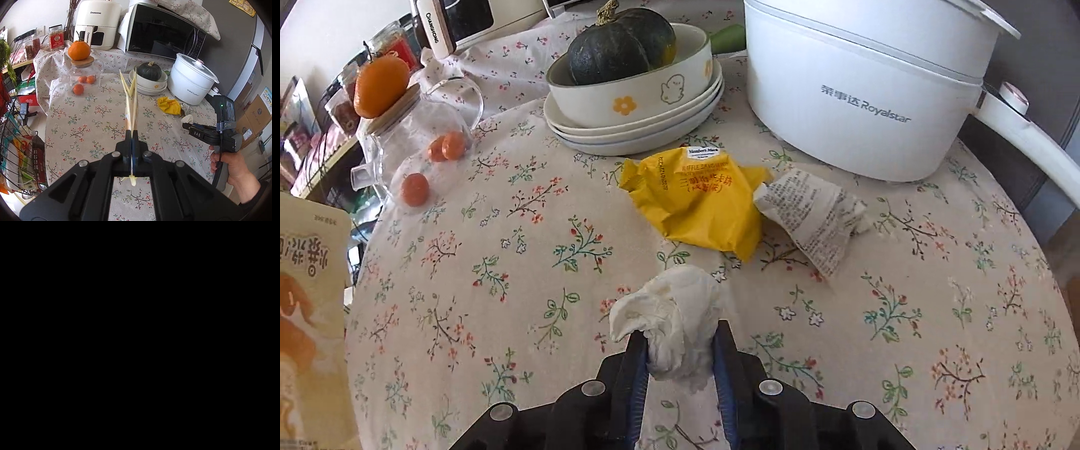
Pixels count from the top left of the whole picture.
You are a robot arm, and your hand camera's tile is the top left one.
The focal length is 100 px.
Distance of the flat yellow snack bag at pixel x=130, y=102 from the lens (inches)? Depth: 5.3 inches.
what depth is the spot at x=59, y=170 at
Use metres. I'd estimate 0.174 metres.
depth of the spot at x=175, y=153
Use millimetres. Estimated at 275 millimetres.
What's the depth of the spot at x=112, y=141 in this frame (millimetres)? Close to 270 millimetres.
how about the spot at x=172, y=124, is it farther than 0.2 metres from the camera yep
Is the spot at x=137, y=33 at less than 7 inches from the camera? nope
